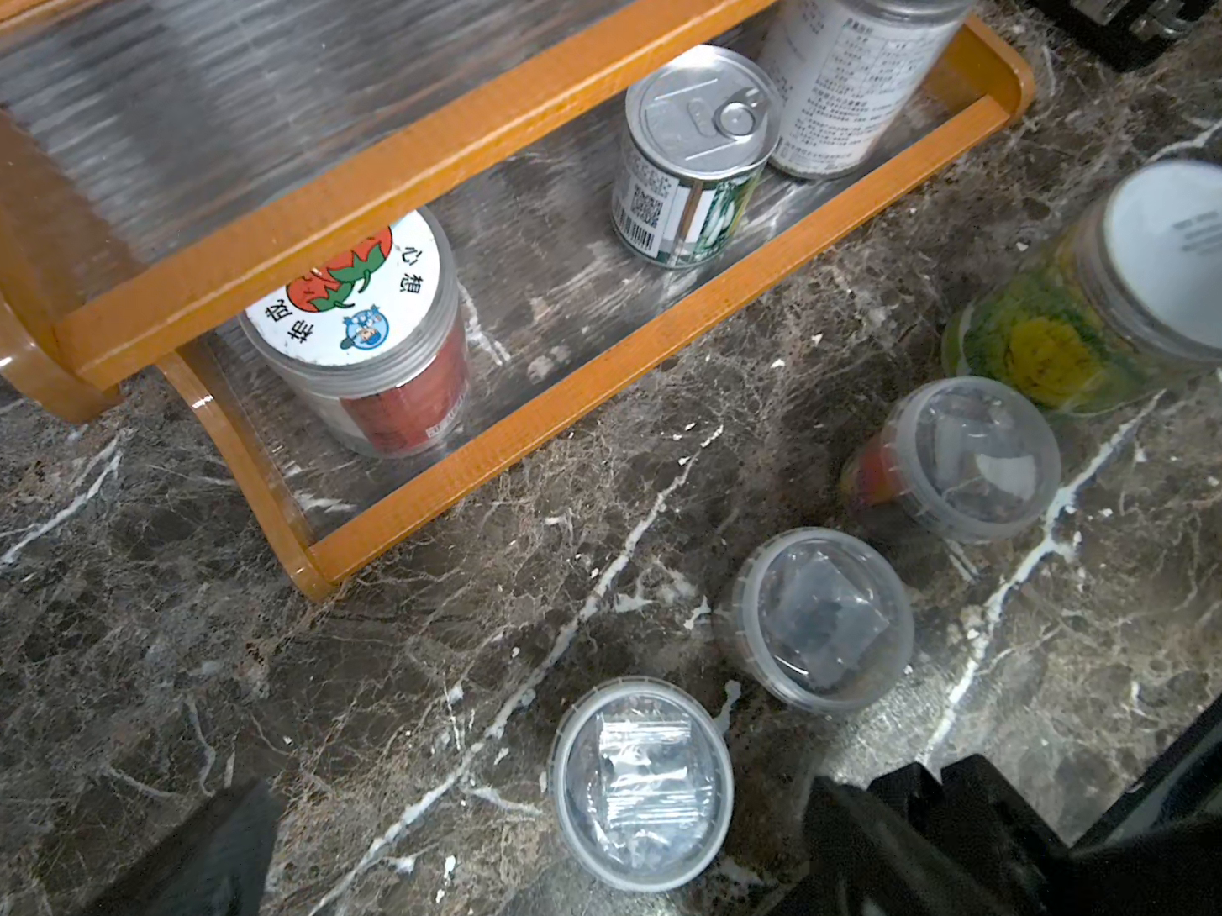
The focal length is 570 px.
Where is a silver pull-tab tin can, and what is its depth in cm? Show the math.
Position in the image: (694, 155)
Opposite edges: (622, 148), (764, 166)
Size in the image = √((764 − 622)² + (166 − 148)²) = 143 px
True size ≈ 6.6 cm
Depth = focal length × true size / size in the image = 570 × 6.6 / 143 = 26.3 cm
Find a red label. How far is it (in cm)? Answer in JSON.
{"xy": [877, 473], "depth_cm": 26.1}
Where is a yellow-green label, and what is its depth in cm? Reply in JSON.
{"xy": [1039, 345], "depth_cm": 26.7}
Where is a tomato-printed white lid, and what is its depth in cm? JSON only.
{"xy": [359, 350], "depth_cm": 20.4}
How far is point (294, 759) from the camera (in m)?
0.267
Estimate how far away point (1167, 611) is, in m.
0.293
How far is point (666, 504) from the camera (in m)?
0.302
